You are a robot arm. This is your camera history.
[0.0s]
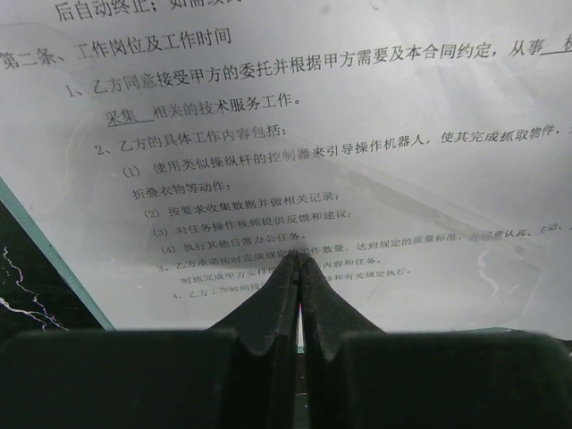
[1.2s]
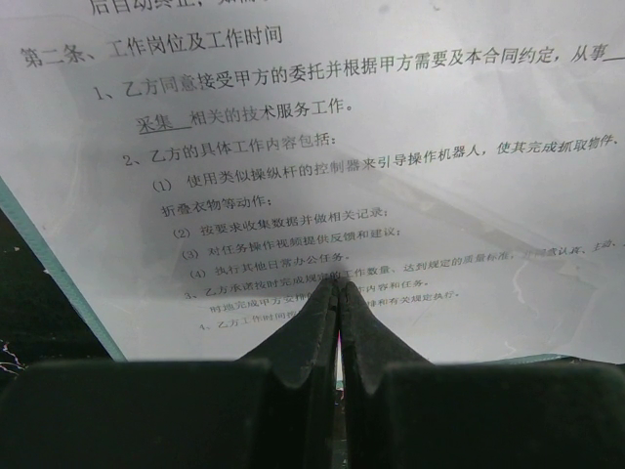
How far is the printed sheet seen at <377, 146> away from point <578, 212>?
Roughly 7.4 centimetres in a straight line.
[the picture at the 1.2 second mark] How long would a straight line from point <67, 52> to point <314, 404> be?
Estimated: 9.0 centimetres.
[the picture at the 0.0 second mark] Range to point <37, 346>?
The depth is 3.4 centimetres.
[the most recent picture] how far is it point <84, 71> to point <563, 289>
About 17.0 centimetres apart.
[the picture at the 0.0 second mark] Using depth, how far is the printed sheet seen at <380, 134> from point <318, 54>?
That's roughly 3.0 centimetres.
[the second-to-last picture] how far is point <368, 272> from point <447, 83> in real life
About 7.8 centimetres apart.
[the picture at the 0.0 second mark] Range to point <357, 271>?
15.1 centimetres from the camera.
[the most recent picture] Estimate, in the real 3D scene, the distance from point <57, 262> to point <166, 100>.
Roughly 6.6 centimetres.
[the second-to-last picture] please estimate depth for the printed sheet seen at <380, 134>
Close to 11.1 centimetres.
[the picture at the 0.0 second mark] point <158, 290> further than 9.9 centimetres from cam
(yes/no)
yes
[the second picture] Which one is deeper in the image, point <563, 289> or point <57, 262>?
Point <563, 289> is deeper.
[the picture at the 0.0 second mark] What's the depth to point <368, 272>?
15.2 centimetres, roughly.
